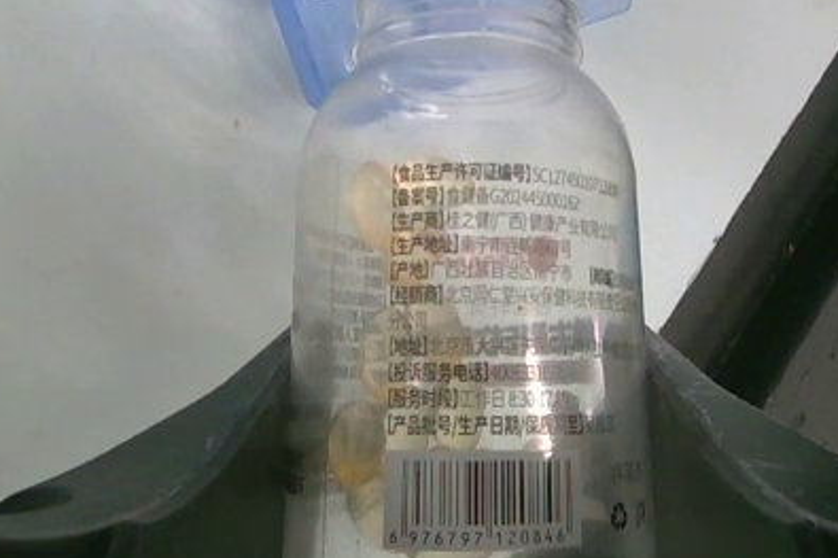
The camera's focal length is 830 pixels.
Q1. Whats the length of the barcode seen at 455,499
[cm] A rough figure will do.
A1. 2 centimeters.

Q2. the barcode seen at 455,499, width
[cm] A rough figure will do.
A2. 1 centimeter.

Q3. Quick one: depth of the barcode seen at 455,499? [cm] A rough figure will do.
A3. 10 centimeters.

